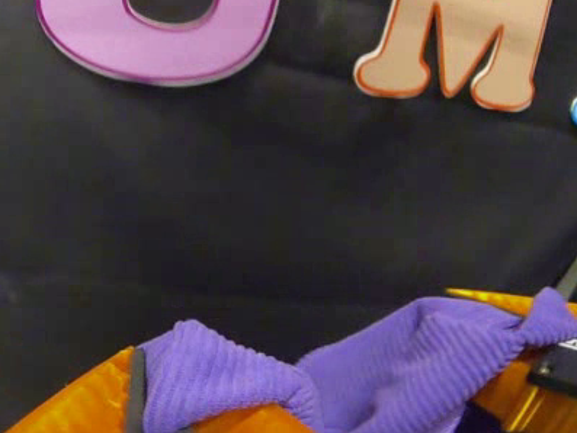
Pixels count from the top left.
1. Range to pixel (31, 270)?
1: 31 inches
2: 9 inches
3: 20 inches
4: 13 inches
3
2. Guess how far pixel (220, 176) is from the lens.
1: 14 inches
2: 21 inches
2
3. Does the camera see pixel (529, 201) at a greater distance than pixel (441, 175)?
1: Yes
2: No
1
